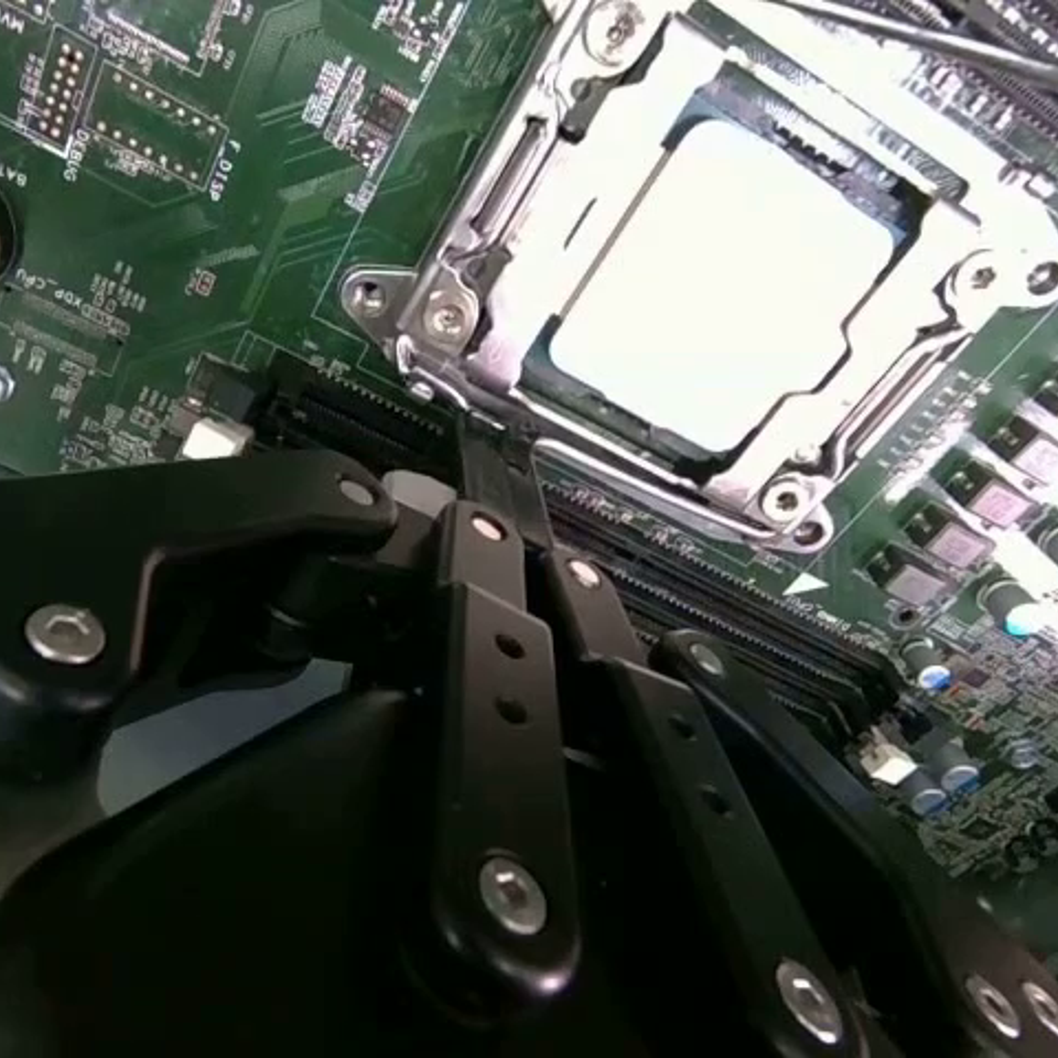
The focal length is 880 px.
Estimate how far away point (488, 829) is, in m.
0.07
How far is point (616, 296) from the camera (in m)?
0.14
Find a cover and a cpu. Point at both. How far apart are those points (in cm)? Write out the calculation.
Cover: at (534, 164), depth ≈ 12.8 cm
Cpu: at (724, 276), depth ≈ 13.4 cm
Difference in the image plane ≈ 3.3 cm
Depth difference = 13.4 - 12.8 = 0.6 cm
Distance = sqrt(difference in the image plane^2 + depth difference^2) = sqrt(3.3^2 + 0.6^2) = 3.4 cm
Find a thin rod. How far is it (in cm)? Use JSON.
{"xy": [966, 51], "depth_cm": 12.2}
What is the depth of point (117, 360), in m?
0.15
